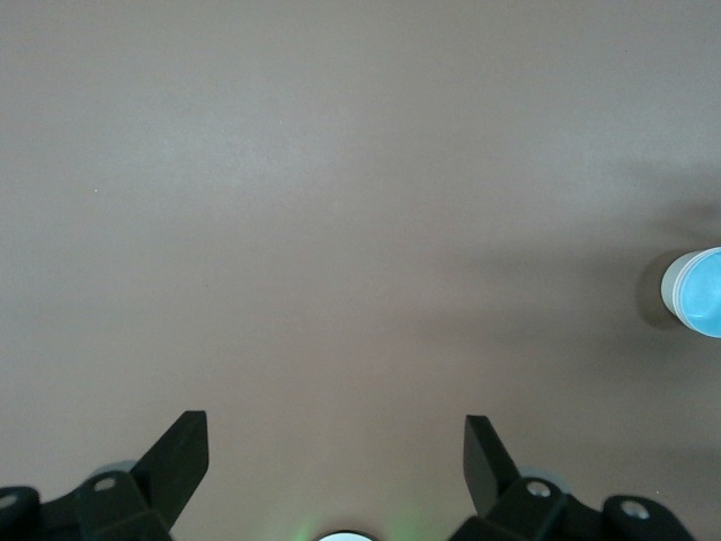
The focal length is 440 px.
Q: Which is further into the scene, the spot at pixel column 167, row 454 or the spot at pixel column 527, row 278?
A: the spot at pixel column 527, row 278
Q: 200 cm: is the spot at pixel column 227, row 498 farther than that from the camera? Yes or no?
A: no
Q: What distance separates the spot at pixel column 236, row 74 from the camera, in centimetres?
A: 59.1 cm
